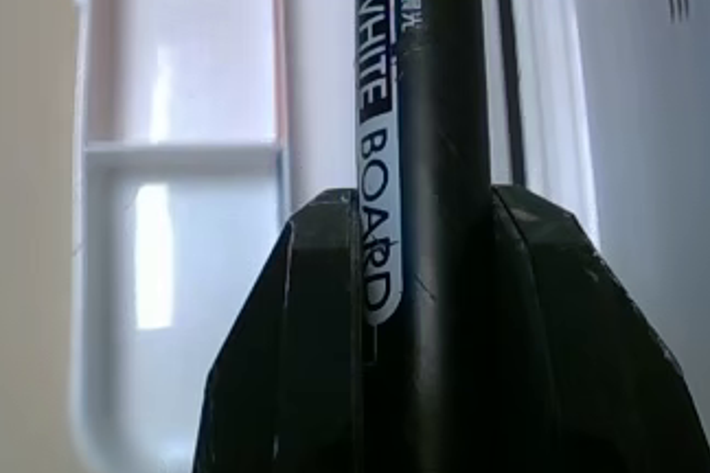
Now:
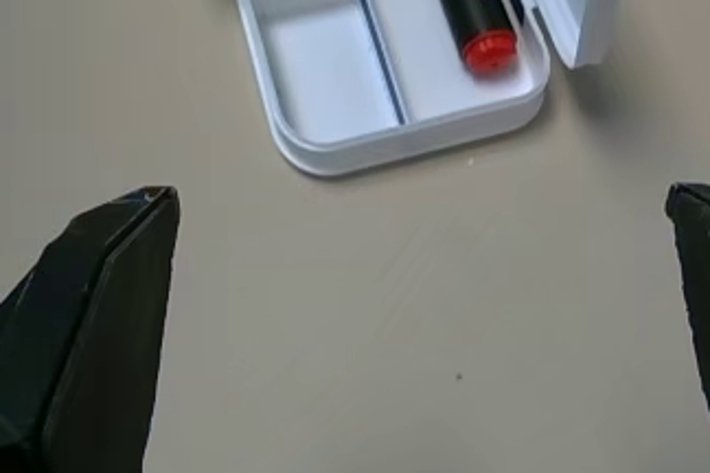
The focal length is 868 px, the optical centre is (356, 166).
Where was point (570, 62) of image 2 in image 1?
hidden
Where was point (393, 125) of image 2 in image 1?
hidden
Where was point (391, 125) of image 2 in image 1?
hidden
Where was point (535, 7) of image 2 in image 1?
hidden
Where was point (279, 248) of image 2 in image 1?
out of view
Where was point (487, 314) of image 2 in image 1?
out of view
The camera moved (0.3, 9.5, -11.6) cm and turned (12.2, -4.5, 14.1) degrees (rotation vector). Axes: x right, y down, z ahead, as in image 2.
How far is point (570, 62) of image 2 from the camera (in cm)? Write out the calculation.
Match in image 1: hidden, so can't triangulate
Depth ≈ 24.5 cm
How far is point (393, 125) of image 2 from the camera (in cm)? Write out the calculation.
Match in image 1: hidden, so can't triangulate
Depth ≈ 26.3 cm
